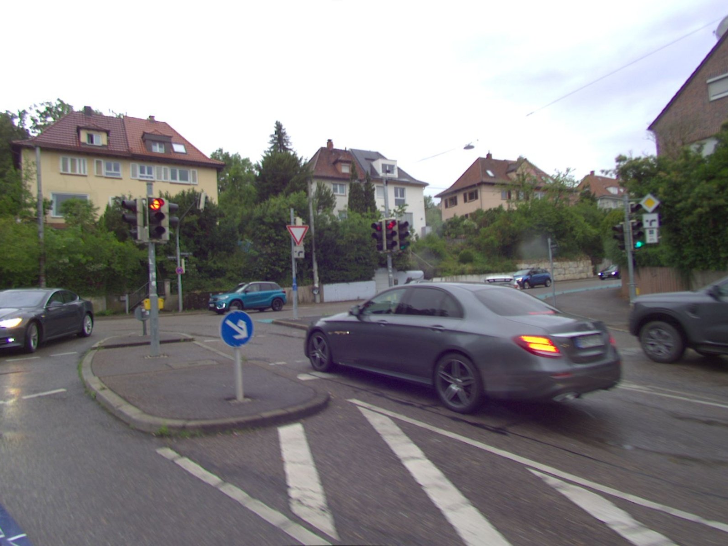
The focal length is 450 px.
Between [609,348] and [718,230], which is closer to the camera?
[609,348]

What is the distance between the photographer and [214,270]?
30.8 meters

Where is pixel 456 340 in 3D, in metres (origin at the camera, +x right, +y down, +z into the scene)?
(1.03, 0.73, 5.15)

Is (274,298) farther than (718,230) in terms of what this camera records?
Yes

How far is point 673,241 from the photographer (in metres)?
16.2

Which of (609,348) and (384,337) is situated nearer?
(609,348)

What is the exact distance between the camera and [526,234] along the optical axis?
167ft

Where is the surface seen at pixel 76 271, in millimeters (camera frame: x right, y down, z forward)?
(-16398, -98, 25058)

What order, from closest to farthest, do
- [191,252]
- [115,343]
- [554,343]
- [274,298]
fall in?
[554,343] → [115,343] → [274,298] → [191,252]

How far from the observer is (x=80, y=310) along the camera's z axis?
12.4m

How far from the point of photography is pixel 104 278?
26.2m

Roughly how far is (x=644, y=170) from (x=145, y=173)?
35.6m

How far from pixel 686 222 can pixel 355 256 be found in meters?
24.4

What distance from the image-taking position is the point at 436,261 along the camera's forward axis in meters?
45.6

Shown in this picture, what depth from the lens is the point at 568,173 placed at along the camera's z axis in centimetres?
5506

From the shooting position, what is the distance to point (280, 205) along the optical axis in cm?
3364

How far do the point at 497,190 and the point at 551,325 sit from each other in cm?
5986

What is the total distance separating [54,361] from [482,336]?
838 cm

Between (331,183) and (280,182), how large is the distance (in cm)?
942

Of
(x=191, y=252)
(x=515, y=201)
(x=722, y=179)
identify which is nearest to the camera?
(x=722, y=179)

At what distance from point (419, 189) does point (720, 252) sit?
41.2 meters

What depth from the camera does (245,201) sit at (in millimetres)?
43903

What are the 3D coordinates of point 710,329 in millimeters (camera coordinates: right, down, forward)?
(6101, 968, 8355)
